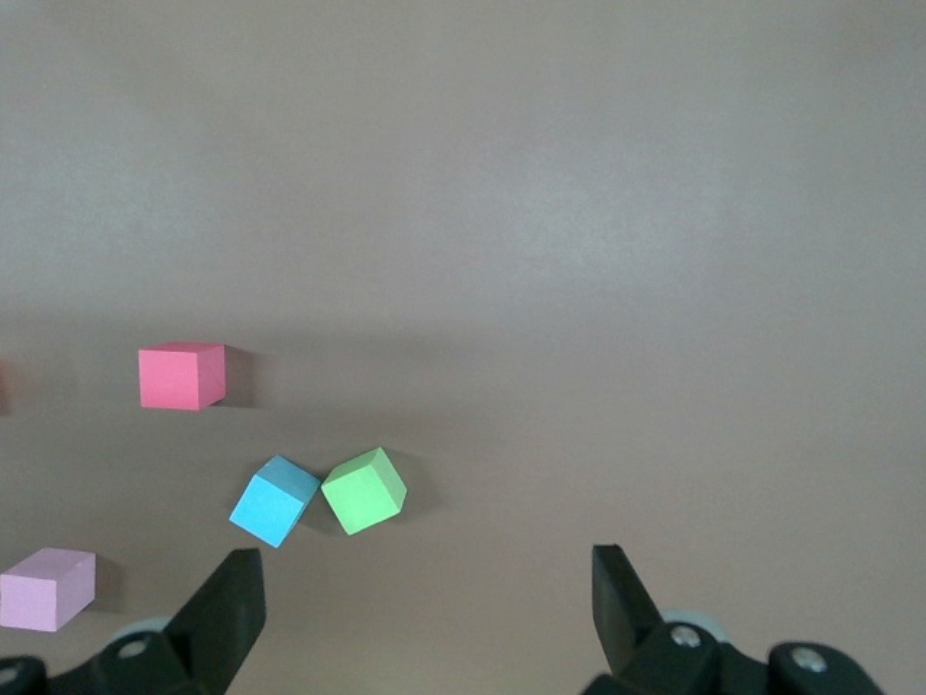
1. From the camera's perspective, is 'to the right of the green cube at pixel (365, 491)' a wrong description of where the pink block at pixel (49, 587) is?
yes
2. Which has fewer pixel columns between it and the image's right edge: the pink block at pixel (49, 587) or the green cube at pixel (365, 491)?
the green cube
